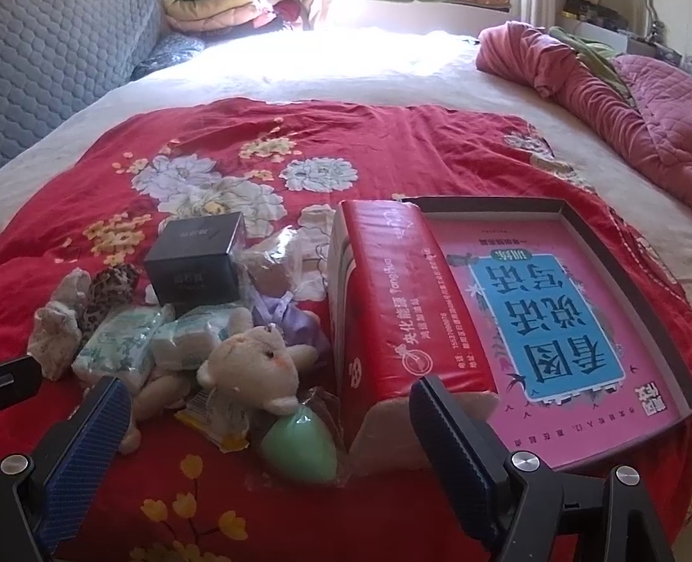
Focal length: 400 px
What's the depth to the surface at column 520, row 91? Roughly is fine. 38 inches
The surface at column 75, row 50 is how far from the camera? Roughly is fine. 33 inches
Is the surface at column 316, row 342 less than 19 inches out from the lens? yes
